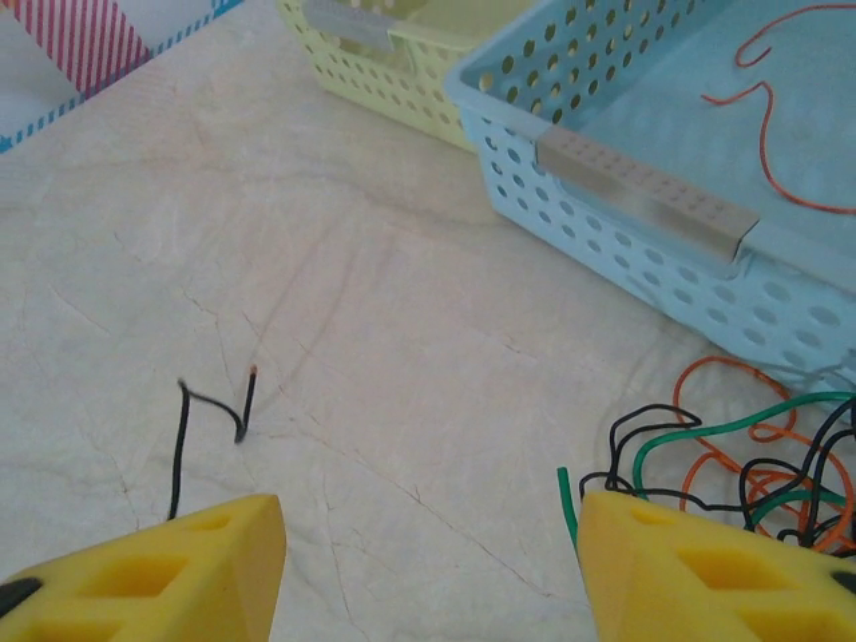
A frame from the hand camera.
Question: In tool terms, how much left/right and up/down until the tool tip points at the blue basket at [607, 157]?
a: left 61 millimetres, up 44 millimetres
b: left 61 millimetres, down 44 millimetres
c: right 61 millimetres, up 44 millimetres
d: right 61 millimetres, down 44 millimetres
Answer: c

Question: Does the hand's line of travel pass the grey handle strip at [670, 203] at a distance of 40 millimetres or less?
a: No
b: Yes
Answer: a

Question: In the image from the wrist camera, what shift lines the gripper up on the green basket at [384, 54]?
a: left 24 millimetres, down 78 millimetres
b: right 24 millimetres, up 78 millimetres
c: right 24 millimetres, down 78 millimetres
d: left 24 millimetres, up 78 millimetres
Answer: d

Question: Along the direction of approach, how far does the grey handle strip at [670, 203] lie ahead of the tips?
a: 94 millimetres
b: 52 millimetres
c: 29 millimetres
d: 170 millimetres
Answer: a

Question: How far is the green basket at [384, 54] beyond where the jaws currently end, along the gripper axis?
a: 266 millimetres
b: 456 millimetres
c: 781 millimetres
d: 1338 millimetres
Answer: a

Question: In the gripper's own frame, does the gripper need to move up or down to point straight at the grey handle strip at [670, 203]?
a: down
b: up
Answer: b

